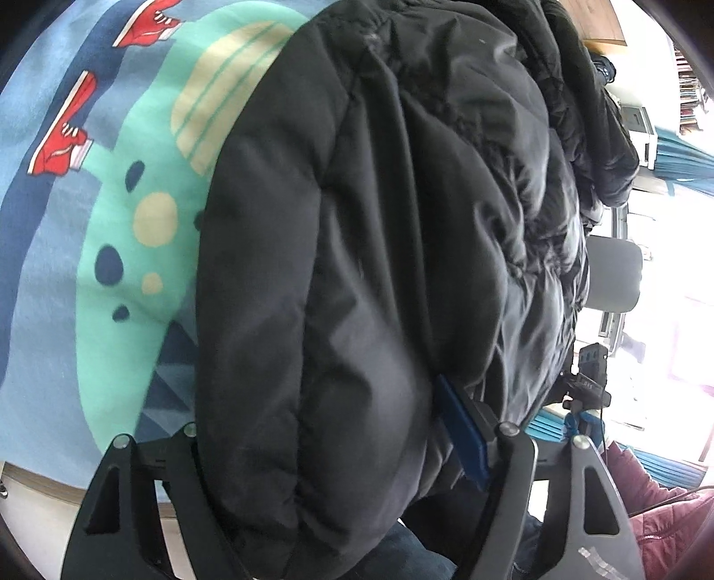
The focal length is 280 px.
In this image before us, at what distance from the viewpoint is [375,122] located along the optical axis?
0.083 metres

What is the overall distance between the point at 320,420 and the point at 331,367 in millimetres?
17

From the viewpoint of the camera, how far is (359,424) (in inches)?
3.01

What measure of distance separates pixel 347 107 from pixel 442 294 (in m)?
0.079

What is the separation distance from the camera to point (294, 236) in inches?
2.89

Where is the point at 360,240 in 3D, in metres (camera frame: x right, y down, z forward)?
(0.002, -0.018, 0.083)

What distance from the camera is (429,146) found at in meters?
0.089

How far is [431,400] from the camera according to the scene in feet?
0.345

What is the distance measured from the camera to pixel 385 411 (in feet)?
0.270

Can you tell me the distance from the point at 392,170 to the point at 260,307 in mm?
63

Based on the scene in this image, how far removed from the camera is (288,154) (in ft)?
0.237

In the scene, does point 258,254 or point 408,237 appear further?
point 408,237

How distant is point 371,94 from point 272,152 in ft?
0.147

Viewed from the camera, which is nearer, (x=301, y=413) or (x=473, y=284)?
(x=301, y=413)

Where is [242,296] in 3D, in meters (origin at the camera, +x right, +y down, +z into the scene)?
(-0.029, -0.001, 0.067)

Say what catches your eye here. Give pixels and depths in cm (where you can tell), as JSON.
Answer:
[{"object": "patterned blanket", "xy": [112, 249]}, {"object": "black padded jacket", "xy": [366, 267], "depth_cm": 8.5}]

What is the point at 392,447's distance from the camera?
0.282ft
